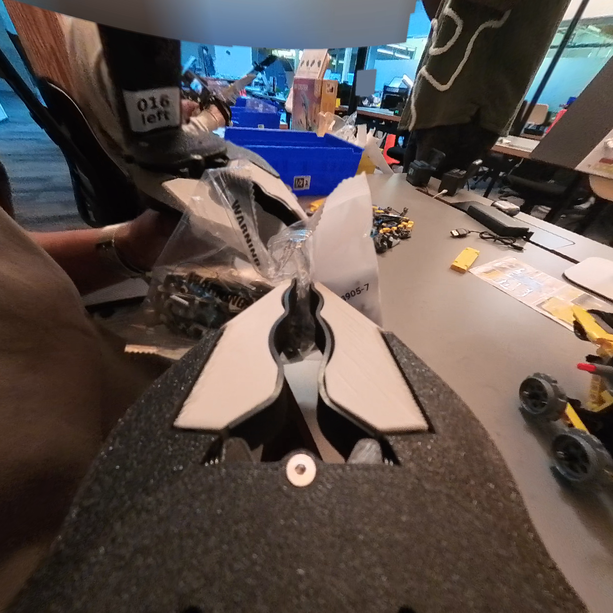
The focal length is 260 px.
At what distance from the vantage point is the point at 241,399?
0.071 metres

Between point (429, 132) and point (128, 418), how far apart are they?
3.642 feet

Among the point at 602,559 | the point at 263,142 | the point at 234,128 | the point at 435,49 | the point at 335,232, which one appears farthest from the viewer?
the point at 435,49

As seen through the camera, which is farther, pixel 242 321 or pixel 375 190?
pixel 375 190

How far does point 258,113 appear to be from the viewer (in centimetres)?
147.8

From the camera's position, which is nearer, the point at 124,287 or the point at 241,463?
the point at 241,463

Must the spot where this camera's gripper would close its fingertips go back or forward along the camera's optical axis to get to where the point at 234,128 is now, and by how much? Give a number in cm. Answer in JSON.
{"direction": "forward", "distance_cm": 48.5}

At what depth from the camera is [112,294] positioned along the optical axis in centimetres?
35.0

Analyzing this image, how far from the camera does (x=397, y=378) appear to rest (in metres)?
0.077

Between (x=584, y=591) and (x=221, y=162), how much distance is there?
1.194 ft

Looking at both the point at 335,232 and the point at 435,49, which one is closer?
the point at 335,232

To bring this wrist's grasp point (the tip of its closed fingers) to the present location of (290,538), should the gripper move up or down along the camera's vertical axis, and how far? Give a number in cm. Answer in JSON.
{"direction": "down", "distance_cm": 5.3}

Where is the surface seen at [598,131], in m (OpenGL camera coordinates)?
(0.436, 0.262, -0.385)

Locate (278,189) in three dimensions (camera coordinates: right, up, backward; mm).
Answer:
(-21, 87, -192)

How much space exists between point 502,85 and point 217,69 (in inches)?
212.77

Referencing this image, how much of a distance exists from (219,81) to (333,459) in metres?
3.062

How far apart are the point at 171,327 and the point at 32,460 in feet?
0.277

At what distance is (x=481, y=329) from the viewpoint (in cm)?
31.2

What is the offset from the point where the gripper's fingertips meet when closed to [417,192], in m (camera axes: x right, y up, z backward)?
(0.310, 0.305, -0.569)

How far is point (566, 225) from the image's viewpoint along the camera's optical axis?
267.4 centimetres

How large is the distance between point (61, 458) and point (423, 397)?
174mm

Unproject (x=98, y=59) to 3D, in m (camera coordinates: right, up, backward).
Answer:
(-0.582, 0.692, -0.720)

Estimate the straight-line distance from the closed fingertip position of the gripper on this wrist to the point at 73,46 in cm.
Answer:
113.4

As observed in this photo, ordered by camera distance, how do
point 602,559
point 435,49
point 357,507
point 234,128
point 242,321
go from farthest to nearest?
point 435,49 > point 234,128 > point 602,559 > point 242,321 > point 357,507

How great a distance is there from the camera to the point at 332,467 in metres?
0.053

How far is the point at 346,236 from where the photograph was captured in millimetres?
131

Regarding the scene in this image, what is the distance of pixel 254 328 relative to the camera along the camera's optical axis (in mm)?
97
